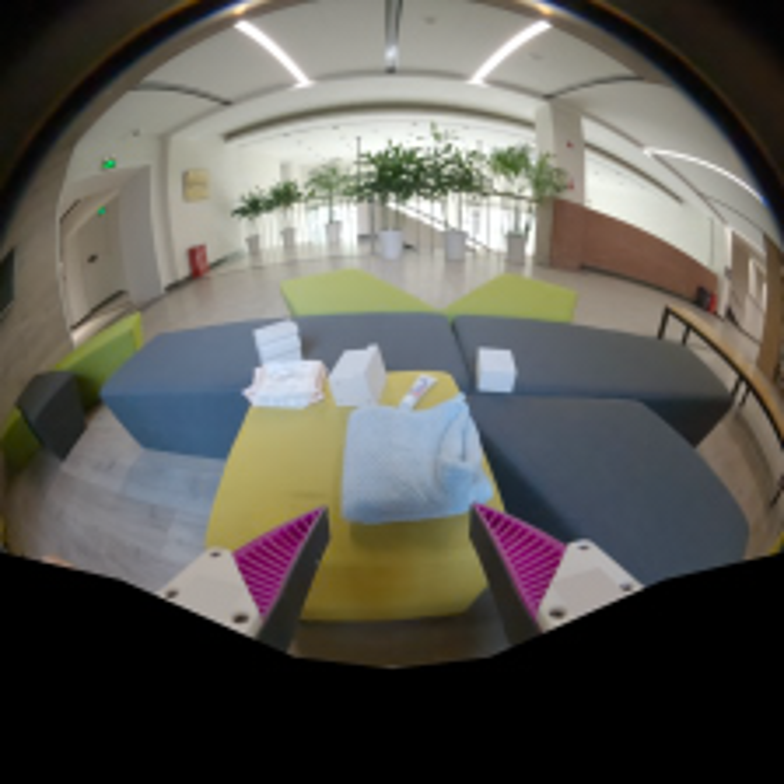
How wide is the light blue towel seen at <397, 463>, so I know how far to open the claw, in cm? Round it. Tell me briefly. Best guess: 18 centimeters.
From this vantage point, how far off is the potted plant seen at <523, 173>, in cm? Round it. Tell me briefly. Estimated at 312 centimeters.
